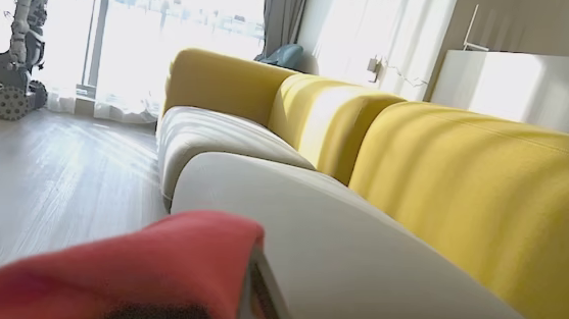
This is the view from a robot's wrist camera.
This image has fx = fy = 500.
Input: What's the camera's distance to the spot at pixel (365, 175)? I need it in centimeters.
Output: Around 174.4 centimeters.
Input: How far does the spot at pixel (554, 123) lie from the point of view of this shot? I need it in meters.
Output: Around 1.461 meters.
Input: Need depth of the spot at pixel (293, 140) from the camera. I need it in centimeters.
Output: Around 244.8 centimeters.
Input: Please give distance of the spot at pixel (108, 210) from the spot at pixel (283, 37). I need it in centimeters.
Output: Around 252.6 centimeters.
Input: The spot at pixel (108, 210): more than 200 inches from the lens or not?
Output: No.
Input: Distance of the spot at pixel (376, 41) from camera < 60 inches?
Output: No.
